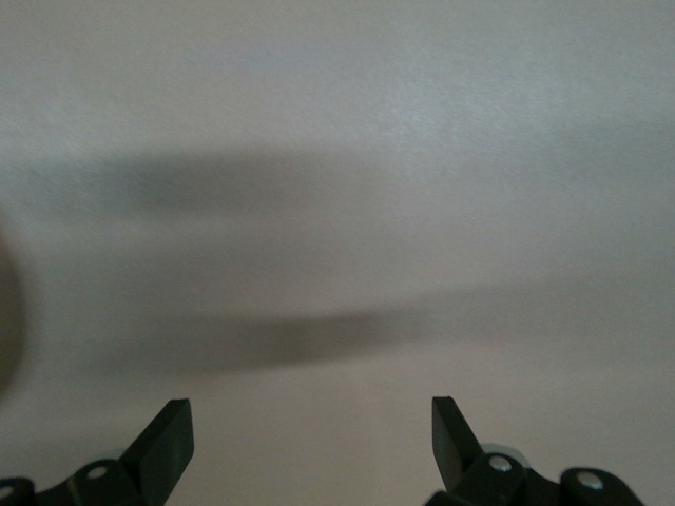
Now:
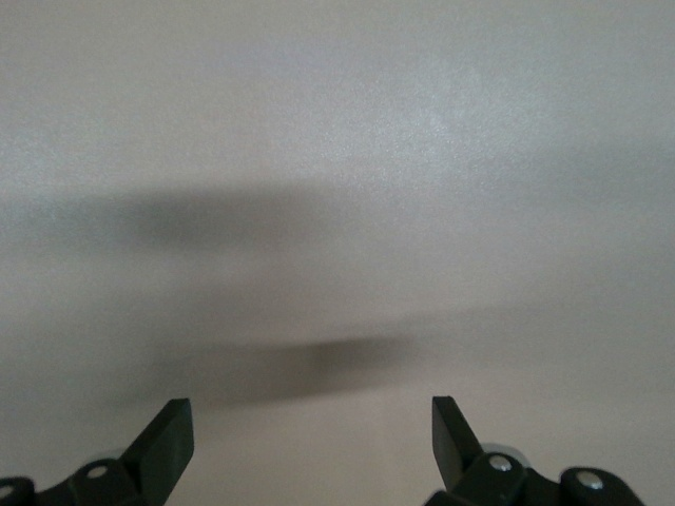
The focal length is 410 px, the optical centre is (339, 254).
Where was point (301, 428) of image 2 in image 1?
[408, 405]
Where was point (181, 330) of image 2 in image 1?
[309, 317]
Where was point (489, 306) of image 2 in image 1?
[586, 301]
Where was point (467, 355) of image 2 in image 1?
[561, 345]
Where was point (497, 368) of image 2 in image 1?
[587, 357]
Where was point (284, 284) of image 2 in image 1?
[404, 278]
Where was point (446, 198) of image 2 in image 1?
[556, 203]
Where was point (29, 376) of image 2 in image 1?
[172, 355]
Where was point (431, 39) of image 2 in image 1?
[557, 54]
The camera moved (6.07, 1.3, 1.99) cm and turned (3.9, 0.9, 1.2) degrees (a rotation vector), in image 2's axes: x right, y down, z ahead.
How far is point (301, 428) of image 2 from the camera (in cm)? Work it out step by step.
In image 1: (408, 405)
Lens distortion: small
Without the rotation = (408, 405) rotated by (-3.9, -0.9, -1.2) degrees = (407, 436)
Disparity in x = 407 − 301 = 106 px
Pixels from centre = 407 − 339 = 68 px
Depth = (focal length × move right − pixels from centre × move ahead) ÷ disparity = (410 × 6.07 − 68 × 1.99) ÷ 106 = (2488.7 − 135.32) ÷ 106 = 2353.38 ÷ 106 = 22.2 cm
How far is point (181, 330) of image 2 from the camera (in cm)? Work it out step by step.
In image 1: (309, 317)
Lens distortion: small
Without the rotation = (309, 317) rotated by (-3.9, -0.9, -1.2) degrees = (304, 347)
Disparity in x = 304 − 181 = 123 px
Pixels from centre = 304 − 339 = -35 px
Depth = (focal length × move right − pixels from centre × move ahead) ÷ disparity = (410 × 6.07 − (-35) × 1.99) ÷ 123 = (2488.7 − (-69.65)) ÷ 123 = 2558.35 ÷ 123 = 20.8 cm
